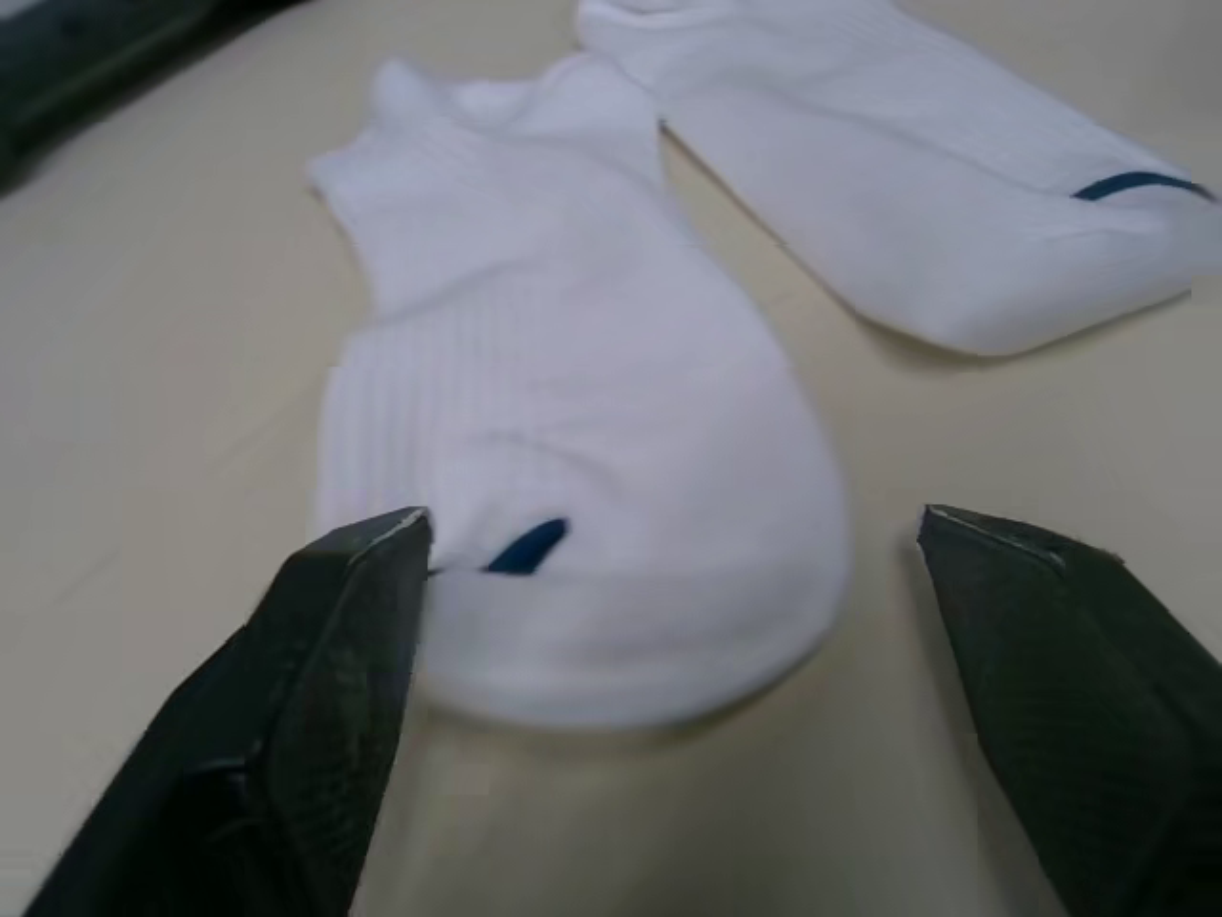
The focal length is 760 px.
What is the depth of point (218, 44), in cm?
38.2
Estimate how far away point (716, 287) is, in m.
0.144
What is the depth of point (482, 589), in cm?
10.3
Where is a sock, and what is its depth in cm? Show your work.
Position in the image: (562, 381)
Edge pixels: (320, 506), (738, 289)
Span in the image = sqrt((738 - 320)^2 + (506 - 289)^2) = 471 px
Actual span: about 8.4 cm
Depth = focal length * actual span / span in the image = 760 * 8.4 / 471 = 13.6 cm
